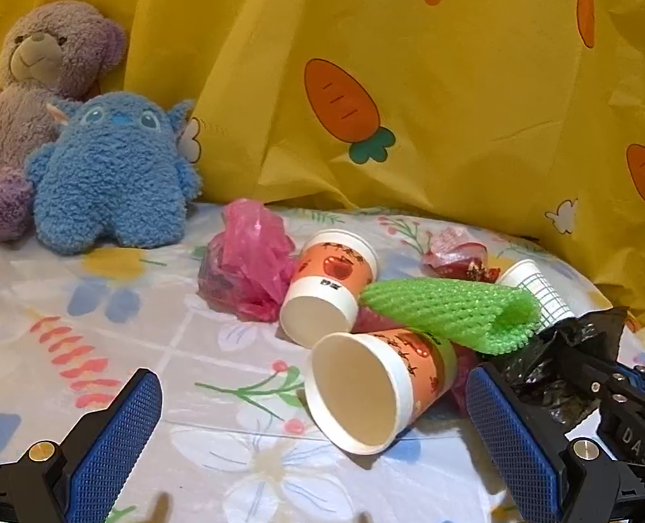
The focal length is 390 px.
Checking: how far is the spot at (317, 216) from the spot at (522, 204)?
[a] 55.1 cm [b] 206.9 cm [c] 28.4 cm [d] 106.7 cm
[c] 28.4 cm
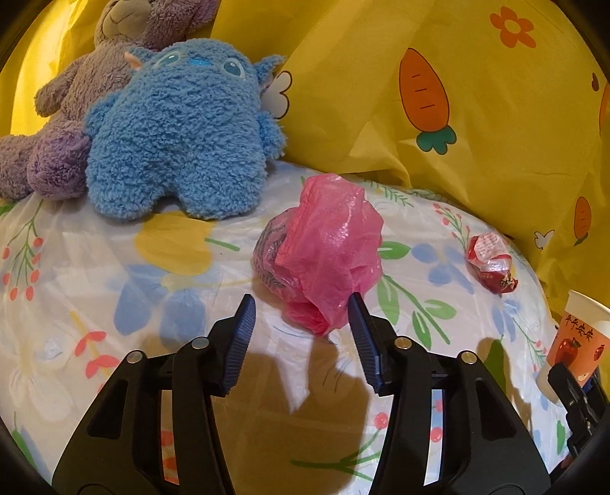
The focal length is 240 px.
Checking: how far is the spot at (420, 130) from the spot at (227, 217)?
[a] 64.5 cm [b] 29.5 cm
[b] 29.5 cm
